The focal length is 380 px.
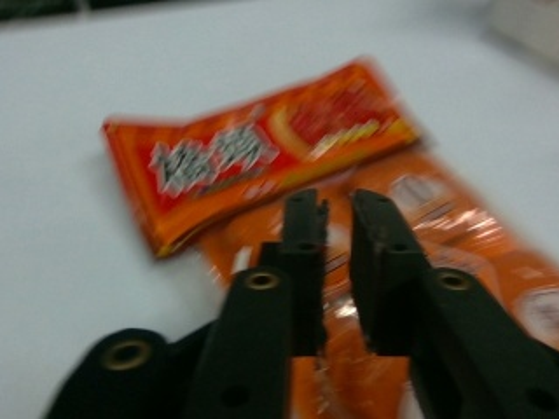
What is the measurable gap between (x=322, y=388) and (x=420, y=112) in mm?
219

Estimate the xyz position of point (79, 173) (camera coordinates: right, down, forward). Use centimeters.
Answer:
(-11.0, -2.0, 21.5)

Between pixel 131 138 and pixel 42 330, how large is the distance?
0.100 meters

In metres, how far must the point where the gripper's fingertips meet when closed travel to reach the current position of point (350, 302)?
0.045

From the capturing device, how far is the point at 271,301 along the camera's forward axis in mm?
67

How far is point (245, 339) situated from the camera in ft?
0.192

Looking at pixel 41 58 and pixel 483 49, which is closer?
pixel 41 58

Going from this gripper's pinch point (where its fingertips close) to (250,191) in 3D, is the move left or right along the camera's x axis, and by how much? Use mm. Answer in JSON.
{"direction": "left", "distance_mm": 31}

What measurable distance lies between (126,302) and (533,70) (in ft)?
1.272

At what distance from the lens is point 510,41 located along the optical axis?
363 millimetres

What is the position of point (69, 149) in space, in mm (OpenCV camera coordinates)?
(-122, -35, 227)

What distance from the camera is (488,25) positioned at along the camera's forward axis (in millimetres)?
375

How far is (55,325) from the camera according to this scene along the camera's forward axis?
6.19 inches

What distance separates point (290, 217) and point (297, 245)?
0.043 ft

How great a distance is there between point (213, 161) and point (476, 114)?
0.206 metres

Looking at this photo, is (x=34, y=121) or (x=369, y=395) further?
(x=34, y=121)

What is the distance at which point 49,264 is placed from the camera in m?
0.176

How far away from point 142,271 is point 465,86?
0.289 metres

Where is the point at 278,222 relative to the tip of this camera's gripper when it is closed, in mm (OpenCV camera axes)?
(-16, -2, 60)

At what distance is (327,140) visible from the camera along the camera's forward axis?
231 millimetres

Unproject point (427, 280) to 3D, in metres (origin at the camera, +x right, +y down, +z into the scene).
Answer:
(0.028, 0.013, 0.070)

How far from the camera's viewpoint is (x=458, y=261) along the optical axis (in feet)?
0.538

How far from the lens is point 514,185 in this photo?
0.232 metres

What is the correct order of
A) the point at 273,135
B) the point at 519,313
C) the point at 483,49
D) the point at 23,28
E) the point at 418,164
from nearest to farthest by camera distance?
the point at 519,313 < the point at 418,164 < the point at 273,135 < the point at 23,28 < the point at 483,49

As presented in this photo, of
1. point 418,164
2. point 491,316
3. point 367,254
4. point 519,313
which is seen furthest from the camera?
point 418,164

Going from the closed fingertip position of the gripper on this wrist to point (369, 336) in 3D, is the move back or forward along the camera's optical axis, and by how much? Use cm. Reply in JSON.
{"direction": "back", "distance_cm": 3.3}

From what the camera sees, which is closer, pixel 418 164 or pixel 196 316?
pixel 196 316
